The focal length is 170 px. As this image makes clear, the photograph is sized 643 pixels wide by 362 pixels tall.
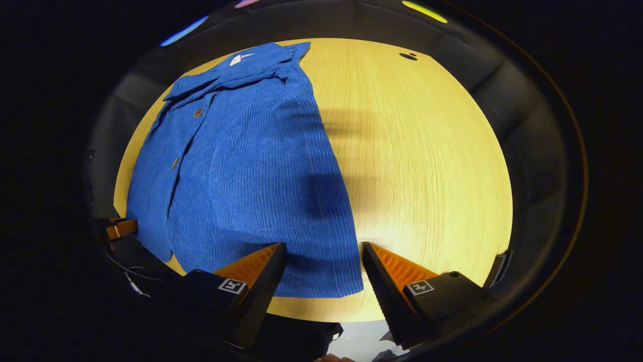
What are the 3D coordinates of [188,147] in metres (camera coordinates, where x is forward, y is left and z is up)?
(0.165, 0.193, 0.062)

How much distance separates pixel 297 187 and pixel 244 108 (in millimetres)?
158

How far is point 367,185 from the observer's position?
15.5 centimetres

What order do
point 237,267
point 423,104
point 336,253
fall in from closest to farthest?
point 237,267 < point 336,253 < point 423,104

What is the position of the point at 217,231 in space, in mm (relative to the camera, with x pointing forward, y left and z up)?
(138, 112, -55)

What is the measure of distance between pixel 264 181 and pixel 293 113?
3.91 inches

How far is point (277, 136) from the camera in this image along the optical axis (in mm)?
165

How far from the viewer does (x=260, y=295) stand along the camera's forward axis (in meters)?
0.071

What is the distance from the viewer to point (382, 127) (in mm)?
175

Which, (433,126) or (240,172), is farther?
(433,126)

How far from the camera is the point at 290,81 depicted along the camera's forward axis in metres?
0.186

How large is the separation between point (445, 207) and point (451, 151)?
0.297 feet

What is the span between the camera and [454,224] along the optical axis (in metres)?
0.136

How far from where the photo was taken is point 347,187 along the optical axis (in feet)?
0.508

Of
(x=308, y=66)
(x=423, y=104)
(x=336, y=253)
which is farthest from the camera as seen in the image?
(x=308, y=66)

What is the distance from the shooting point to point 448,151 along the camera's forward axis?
16.3cm

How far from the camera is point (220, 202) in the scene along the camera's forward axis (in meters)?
0.143

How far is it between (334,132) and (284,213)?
4.42 inches

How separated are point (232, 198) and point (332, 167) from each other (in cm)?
10.7

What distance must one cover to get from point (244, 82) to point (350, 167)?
245mm

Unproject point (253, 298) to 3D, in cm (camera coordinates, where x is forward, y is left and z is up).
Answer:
(6.1, 3.9, -7.1)

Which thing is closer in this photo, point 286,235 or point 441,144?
point 286,235
